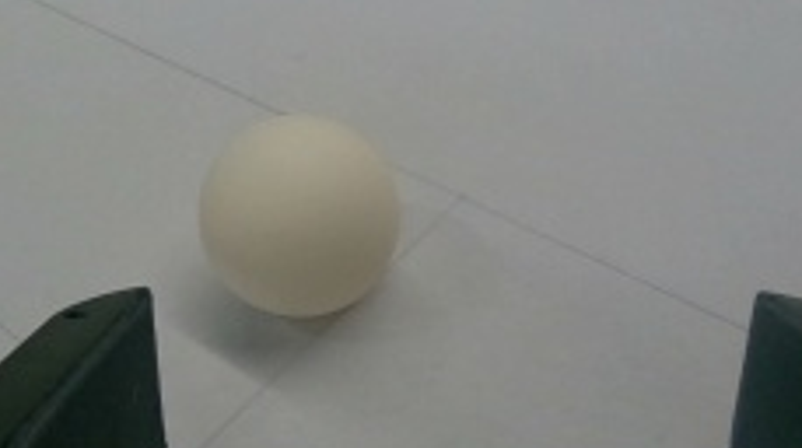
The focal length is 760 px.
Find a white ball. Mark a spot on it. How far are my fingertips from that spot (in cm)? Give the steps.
Where the fingertips would meet: at (437, 341), depth ≈ 11.2 cm
White ball: at (299, 208), depth ≈ 14.0 cm
Forward = object depth − fingertip depth = 14.0 − 11.2 = 2.8 cm
Right of the fingertips ≈ -2.3 cm
Down from the fingertips ≈ -2.3 cm
Distance = √(forward² + right² + down²) = √(2.8² + (-2.3)² + (-2.3)²) = 4.3 cm
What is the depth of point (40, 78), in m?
0.231
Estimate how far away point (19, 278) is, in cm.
17.6
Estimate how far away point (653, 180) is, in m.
0.187
